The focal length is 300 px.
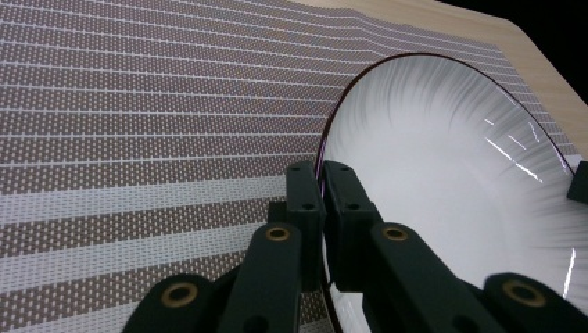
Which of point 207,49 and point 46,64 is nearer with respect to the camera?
point 46,64

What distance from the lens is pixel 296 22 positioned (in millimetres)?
228

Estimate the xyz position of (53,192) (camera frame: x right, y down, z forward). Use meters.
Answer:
(-0.093, 0.010, 0.115)

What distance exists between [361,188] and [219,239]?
71 mm

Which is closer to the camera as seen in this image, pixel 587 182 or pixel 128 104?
pixel 128 104

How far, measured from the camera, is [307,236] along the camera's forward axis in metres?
0.078

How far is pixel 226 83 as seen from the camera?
174 millimetres

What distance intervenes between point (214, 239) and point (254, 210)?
0.023 meters

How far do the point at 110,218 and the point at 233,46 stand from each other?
12.6cm

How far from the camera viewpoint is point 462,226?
18.3cm

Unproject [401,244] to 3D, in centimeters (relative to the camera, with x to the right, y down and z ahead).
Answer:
(2.3, 1.7, 6.6)

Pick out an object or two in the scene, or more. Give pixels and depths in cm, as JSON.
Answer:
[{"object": "placemat", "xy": [139, 125], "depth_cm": 14.2}, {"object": "plate", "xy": [444, 188], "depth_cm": 18.9}]

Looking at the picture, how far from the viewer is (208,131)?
0.155 meters

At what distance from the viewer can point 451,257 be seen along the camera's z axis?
172mm

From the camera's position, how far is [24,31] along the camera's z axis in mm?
143

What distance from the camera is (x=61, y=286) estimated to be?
0.103 metres

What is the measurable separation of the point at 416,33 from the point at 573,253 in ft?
0.728

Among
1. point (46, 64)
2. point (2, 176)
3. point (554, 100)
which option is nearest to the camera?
point (2, 176)
